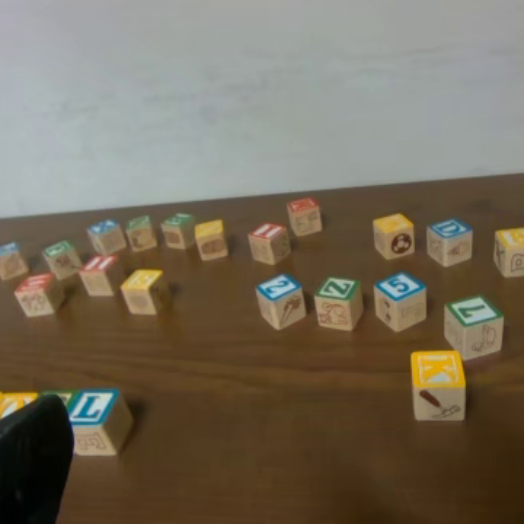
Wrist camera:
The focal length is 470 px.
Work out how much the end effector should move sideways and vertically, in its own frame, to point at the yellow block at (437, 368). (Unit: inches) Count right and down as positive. (+3.3, +4.3)
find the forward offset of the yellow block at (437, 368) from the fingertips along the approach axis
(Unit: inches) 6.5
